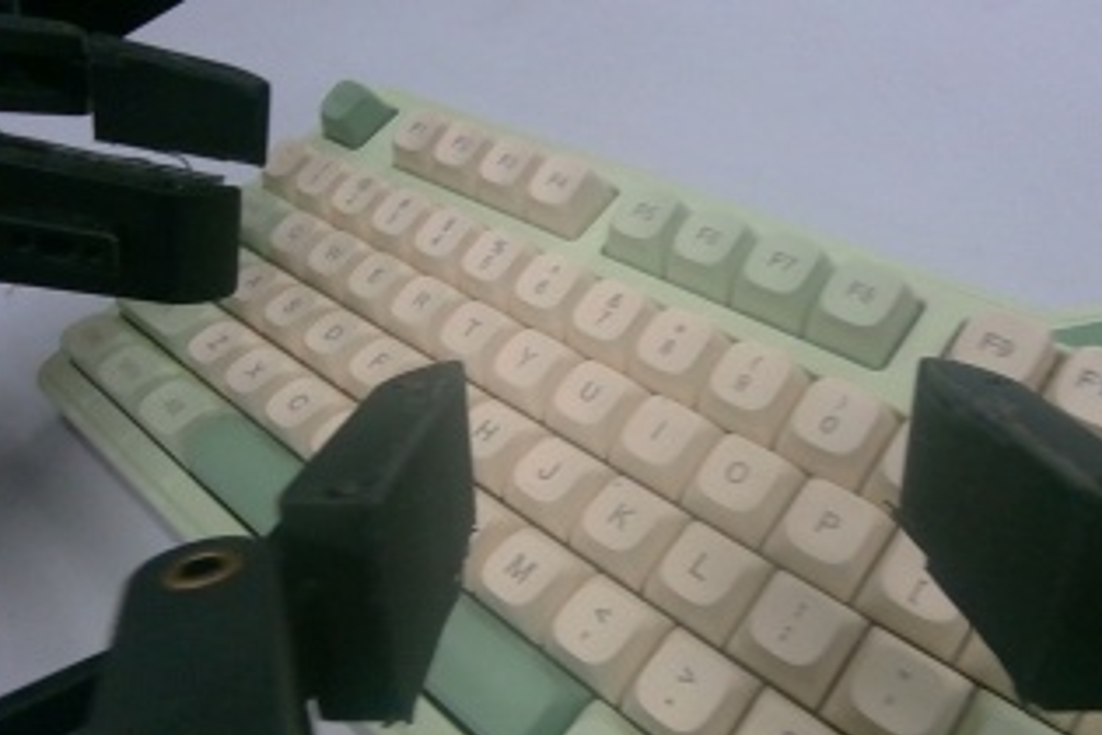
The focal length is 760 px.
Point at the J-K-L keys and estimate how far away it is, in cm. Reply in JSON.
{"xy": [690, 526], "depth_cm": 14.2}
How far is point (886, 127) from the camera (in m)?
0.242
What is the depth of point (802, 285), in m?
0.159
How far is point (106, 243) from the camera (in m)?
0.124
